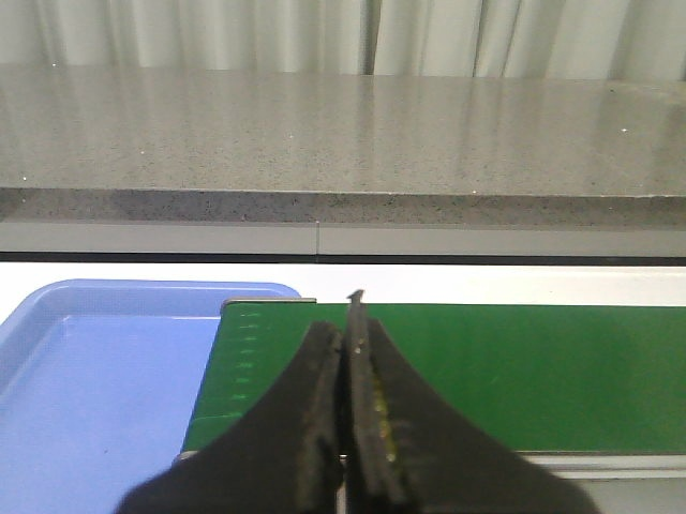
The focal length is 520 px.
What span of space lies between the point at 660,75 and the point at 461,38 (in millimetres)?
455

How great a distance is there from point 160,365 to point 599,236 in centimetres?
49.9

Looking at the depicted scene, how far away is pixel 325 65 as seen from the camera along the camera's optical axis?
1.10m

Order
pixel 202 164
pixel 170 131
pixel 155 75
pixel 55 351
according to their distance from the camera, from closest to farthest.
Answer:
pixel 55 351, pixel 202 164, pixel 170 131, pixel 155 75

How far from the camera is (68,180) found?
58.8 centimetres

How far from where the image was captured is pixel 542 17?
107.8 cm

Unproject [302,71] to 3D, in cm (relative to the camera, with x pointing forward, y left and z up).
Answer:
(109.6, 8.6, 33.7)

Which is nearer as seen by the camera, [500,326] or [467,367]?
[467,367]

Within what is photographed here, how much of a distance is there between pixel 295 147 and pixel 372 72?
472mm

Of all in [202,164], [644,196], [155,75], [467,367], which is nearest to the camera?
[467,367]

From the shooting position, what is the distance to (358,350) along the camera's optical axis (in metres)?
0.10

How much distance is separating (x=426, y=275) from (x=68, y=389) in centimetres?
37.3

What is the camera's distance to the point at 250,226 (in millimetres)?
606

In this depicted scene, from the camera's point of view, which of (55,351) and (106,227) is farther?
(106,227)

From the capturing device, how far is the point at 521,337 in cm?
40.9

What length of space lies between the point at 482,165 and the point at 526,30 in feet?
1.85

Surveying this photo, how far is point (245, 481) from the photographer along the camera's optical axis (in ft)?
0.20

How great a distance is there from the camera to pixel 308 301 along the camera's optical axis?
0.44m

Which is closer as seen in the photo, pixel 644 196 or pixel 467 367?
pixel 467 367

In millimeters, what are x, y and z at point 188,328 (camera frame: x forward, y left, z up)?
(512, 151, -92)

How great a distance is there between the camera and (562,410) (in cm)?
34.6

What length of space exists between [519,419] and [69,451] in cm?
31.8

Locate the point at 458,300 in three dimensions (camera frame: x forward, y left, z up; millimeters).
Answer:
(564, -122, -72)
